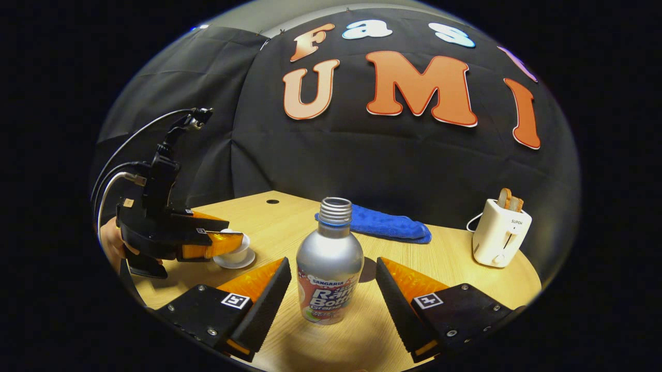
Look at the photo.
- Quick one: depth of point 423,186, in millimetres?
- 399 millimetres
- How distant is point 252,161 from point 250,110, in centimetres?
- 27.6 centimetres
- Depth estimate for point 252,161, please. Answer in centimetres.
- 62.2 centimetres
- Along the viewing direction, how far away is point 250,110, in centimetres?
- 48.0 centimetres
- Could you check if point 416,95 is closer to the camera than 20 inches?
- yes
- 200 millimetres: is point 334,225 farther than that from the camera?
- no
